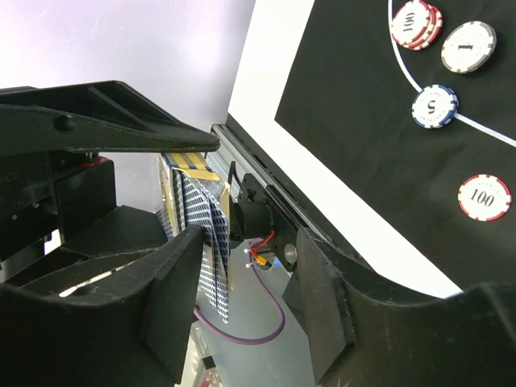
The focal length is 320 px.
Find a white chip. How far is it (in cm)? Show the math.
Position in the image: (484, 195)
Edge pixels: (484, 174), (484, 221)
Apparent size = 221 − 174 = 47 px
Actual size ≈ 4.0 cm
Depth = focal length × actual size / apparent size = 320 × 4.0 / 47 = 27.2 cm
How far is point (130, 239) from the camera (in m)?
0.21
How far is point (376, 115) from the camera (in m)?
0.36
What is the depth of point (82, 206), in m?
0.21
